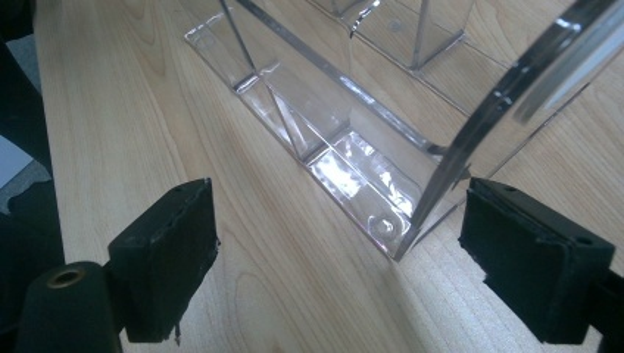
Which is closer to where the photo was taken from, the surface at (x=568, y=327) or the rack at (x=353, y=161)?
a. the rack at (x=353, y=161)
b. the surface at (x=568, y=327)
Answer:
b
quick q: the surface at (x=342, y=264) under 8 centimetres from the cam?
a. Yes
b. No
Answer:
b
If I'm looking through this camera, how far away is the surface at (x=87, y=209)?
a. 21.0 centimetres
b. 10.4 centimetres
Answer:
a
